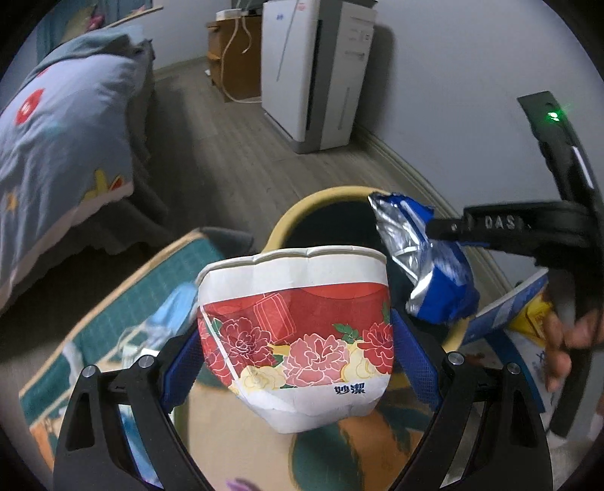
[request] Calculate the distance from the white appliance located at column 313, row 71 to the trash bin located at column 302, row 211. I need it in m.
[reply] 0.536 m
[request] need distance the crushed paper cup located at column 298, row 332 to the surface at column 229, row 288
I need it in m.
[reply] 0.034 m
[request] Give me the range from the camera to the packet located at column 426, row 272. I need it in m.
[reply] 0.179 m
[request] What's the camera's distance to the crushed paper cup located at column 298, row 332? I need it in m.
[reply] 0.085 m
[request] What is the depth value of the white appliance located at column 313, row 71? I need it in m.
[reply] 0.534 m
